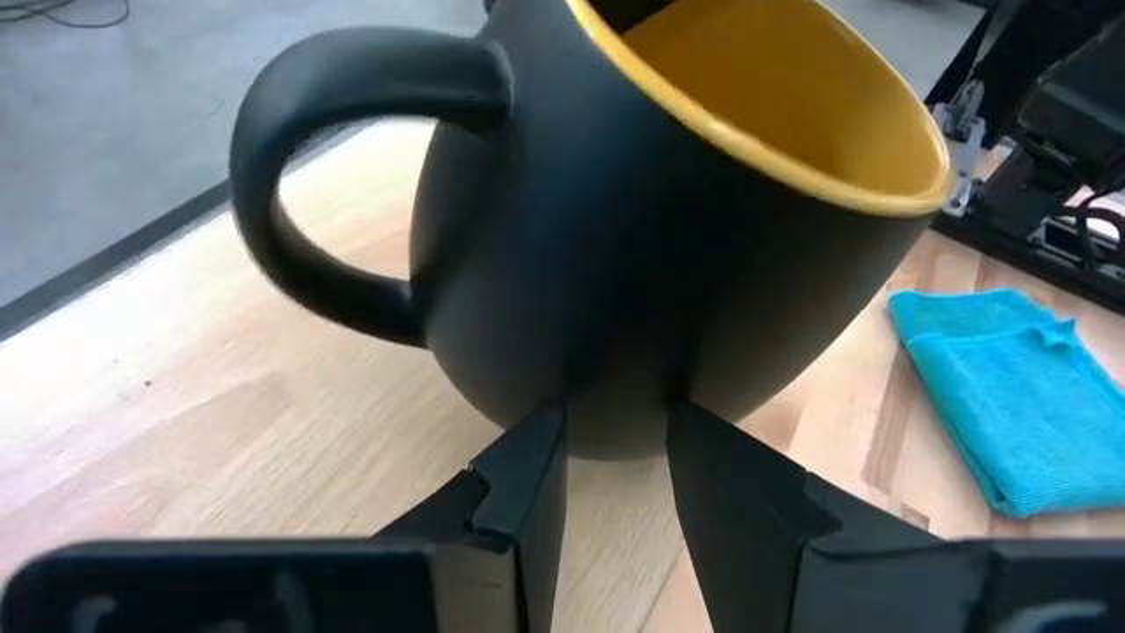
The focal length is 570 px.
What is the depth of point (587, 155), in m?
0.085
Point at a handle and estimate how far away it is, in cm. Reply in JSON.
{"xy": [357, 72], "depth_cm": 8.2}
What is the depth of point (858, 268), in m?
0.094
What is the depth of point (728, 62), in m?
0.138
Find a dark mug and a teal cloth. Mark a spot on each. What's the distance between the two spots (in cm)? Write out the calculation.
Dark mug: at (686, 183), depth ≈ 8.2 cm
Teal cloth: at (1029, 401), depth ≈ 37.7 cm
Offset across the image ≈ 30.1 cm
Depth offset = 37.7 - 8.2 = 29.5 cm
Distance = √(offset across the image² + depth offset²) = √(30.1² + 29.5²) = 42.1 cm
